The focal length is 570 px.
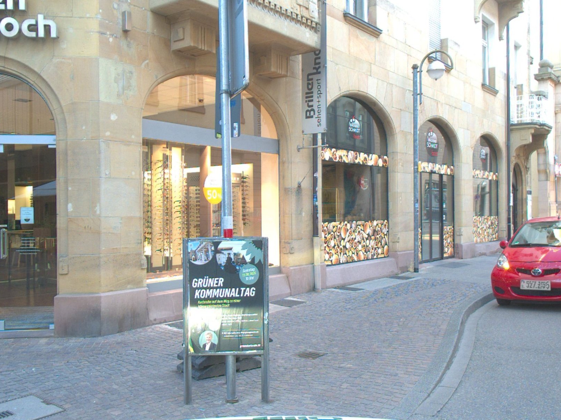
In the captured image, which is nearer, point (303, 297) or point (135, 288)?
point (135, 288)

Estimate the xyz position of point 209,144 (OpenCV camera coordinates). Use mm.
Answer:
(-1066, -933, 8418)

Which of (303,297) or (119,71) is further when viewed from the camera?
(303,297)

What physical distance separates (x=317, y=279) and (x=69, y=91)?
5368 millimetres

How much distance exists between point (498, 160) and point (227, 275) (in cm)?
1713

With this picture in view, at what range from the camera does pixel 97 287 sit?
21.9 feet

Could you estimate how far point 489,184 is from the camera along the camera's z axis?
19885 millimetres

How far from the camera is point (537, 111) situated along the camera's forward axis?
71.2 ft

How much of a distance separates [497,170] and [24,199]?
1626 cm

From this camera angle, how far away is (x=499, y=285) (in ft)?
30.8

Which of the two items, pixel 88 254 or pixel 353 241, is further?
pixel 353 241

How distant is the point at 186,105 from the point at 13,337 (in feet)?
19.7

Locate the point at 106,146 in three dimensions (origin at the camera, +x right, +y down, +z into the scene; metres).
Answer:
(-2.09, -0.73, 6.74)

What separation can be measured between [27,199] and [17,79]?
526 inches

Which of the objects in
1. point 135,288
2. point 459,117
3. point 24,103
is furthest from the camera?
point 459,117

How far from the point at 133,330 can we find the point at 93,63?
3134 millimetres

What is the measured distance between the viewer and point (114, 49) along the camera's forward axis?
6.86m

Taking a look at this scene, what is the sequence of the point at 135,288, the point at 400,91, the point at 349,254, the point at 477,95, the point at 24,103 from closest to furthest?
the point at 135,288, the point at 24,103, the point at 349,254, the point at 400,91, the point at 477,95

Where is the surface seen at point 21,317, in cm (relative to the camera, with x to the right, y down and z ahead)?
(-352, 140, 763)

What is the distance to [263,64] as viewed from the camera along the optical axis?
350 inches

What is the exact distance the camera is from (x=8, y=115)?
10.0 metres

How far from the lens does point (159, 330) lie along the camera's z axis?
7.09 m

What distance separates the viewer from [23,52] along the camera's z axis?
21.6 feet
